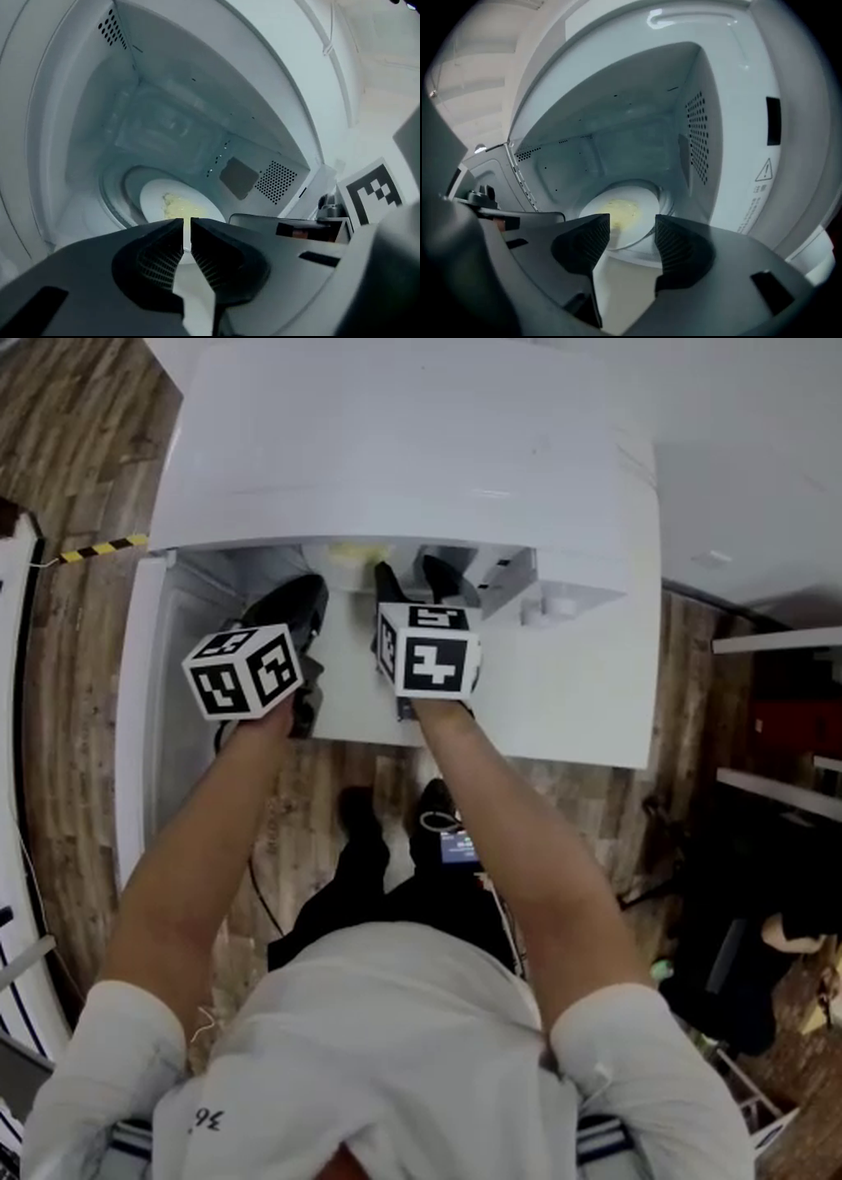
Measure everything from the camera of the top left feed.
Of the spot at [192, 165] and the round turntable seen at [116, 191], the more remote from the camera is the spot at [192, 165].
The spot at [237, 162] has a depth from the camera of 30.9 centimetres.
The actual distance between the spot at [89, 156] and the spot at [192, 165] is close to 28.5 centimetres.
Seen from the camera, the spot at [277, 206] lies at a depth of 20.7 centimetres.
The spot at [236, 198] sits 27.6 centimetres from the camera.
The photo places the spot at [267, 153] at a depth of 25.4 centimetres.
